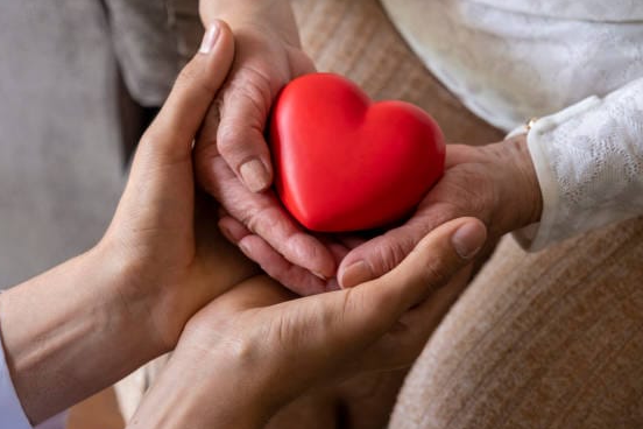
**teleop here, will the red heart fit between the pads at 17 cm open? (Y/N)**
Y

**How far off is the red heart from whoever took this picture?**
61.1 cm

